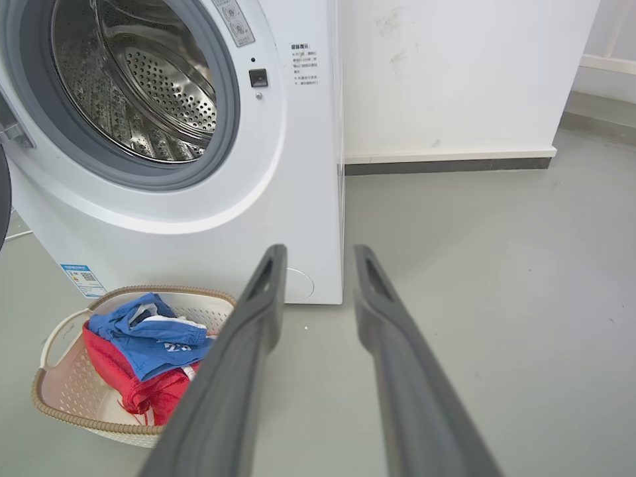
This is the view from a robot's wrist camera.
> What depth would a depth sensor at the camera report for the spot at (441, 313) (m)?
About 0.695 m.
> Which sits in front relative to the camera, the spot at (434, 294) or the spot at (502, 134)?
The spot at (434, 294).
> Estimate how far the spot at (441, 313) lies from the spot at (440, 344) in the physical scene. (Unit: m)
About 0.078 m.
